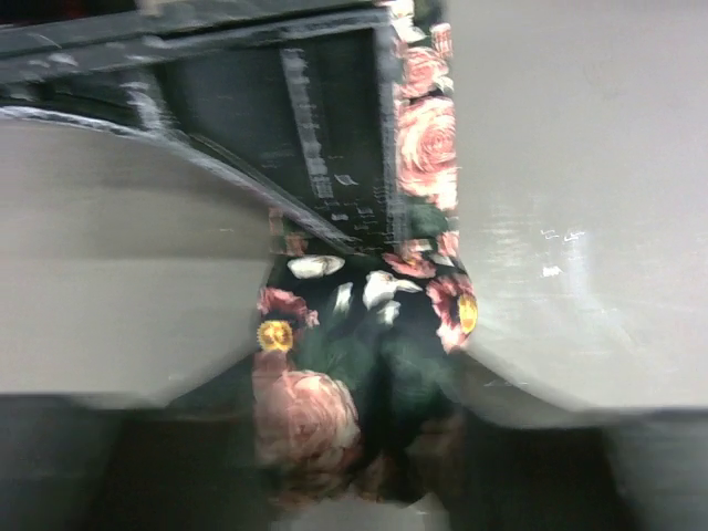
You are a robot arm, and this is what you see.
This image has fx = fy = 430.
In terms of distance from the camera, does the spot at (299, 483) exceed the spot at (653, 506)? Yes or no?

yes

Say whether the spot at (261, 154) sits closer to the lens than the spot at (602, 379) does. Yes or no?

yes

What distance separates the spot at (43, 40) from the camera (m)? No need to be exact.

0.09 m

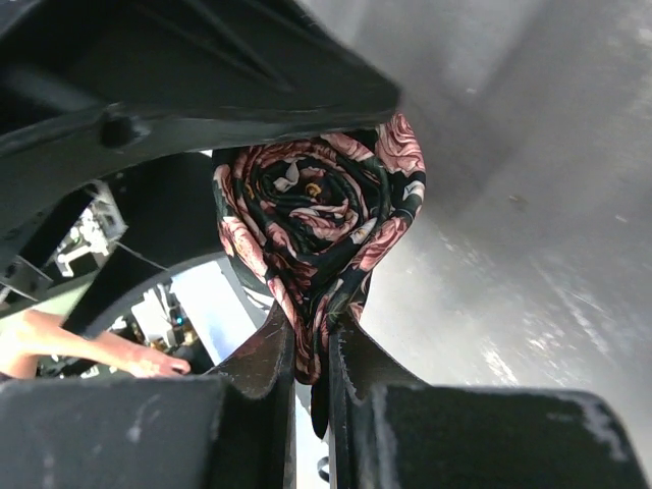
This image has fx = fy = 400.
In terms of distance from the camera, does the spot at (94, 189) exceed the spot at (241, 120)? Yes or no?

yes

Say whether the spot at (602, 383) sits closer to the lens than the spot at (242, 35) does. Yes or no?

no

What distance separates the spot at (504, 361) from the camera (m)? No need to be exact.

0.16 m

